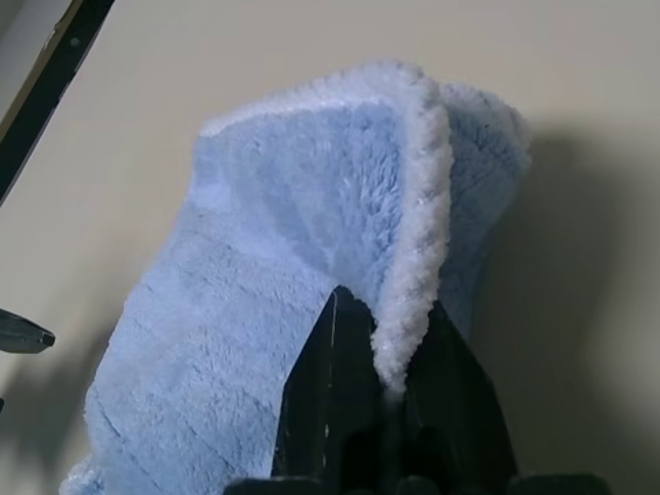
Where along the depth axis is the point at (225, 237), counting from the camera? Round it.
About 0.17 m
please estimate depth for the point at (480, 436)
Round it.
About 0.08 m
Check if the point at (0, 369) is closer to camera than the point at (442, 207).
No
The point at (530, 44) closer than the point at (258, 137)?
No
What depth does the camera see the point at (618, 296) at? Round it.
About 0.13 m
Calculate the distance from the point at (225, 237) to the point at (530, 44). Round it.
About 0.12 m
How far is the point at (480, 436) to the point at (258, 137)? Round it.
About 0.10 m
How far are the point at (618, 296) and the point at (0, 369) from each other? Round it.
About 0.42 m
